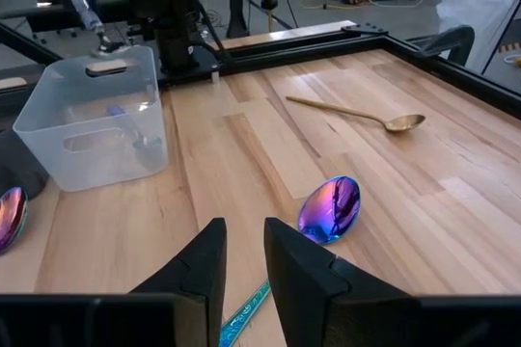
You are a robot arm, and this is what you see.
Operator: Question for the scene: gripper goes 6.4 centimetres ahead in its facing direction — is the iridescent spoon seen at (x=2, y=229) still beyond it?
Robot: Yes
Operator: What depth would a depth sensor at the camera report for the gold spoon seen at (x=400, y=124)?
Robot: 36.9 centimetres
Operator: What's the sideways correction so the jaws line up with the gold spoon seen at (x=400, y=124)?
Robot: Right 20.4 centimetres
Operator: How far is the iridescent spoon seen at (x=2, y=229) displaced vertically from the end effector's aim, in the end effector frame?
Robot: Down 8.9 centimetres
Operator: which way to nudge the arm for the iridescent spoon seen at (x=2, y=229), left or right
Robot: Left
